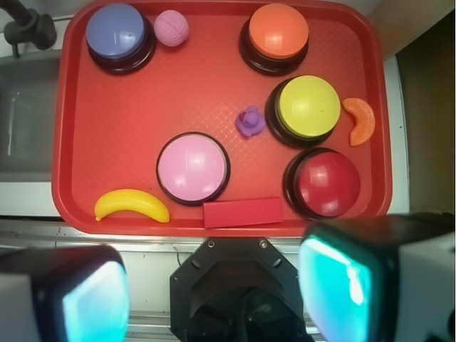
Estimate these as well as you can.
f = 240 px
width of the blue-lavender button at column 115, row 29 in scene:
8.2 centimetres.
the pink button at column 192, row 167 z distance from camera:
24.9 centimetres.
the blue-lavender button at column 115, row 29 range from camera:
25.9 centimetres.
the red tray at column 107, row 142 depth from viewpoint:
28.3 centimetres.
